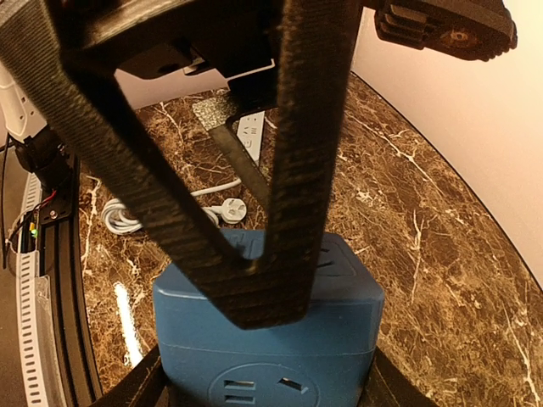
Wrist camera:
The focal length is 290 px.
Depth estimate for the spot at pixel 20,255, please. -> 36.2 centimetres.
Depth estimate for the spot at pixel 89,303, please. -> 33.6 centimetres.
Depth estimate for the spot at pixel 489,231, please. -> 43.1 centimetres.
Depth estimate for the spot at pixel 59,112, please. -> 4.0 centimetres.
